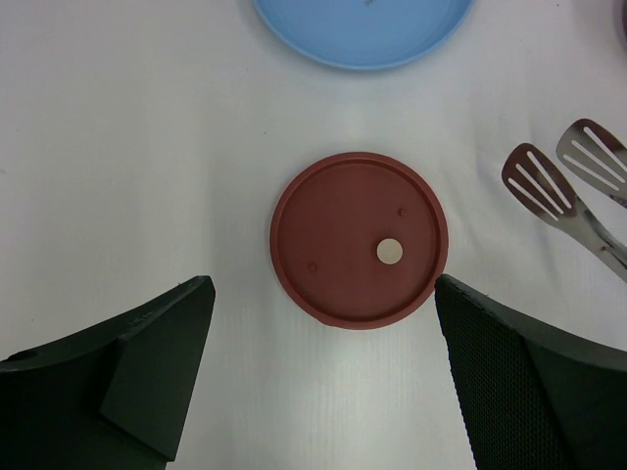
Between the point at <522, 452> and the flat dark-red lid at <359, 238>, the one that comes first in depth is the point at <522, 452>.
Between the point at <294, 279> and the point at <168, 444>, the one that comes first in depth is the point at <168, 444>.
The point at <60, 203> is at a depth of 0.321 m.
In this image, the depth of the small cream disc at <390, 252> is roughly 0.311 m.
The small cream disc at <390, 252> and the flat dark-red lid at <359, 238> sit about 0.028 m from each other.
The depth of the light-blue plate at <362, 29> is 0.331 m.
The distance between the lens and the point at <516, 159> is 0.328 m.
